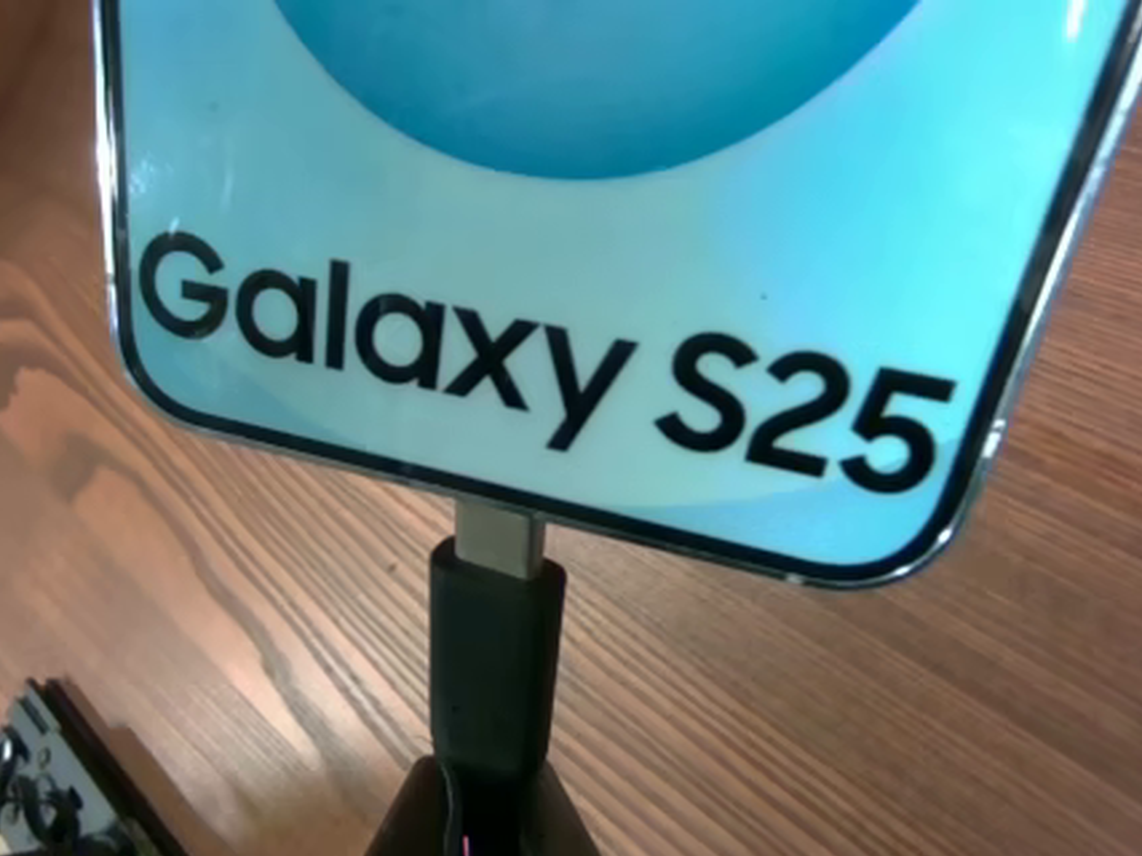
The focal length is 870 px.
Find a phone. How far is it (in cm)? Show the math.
Location: (597, 263)
Endpoints: (110, 292), (1052, 292)
Size in pixels = 1052 - 110 = 942 px
Actual size: about 6.7 cm
Depth = focal length * actual size / size in pixels = 870 * 6.7 / 942 = 6.2 cm
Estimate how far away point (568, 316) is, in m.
0.061
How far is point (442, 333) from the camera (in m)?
0.064
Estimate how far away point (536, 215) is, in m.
0.059
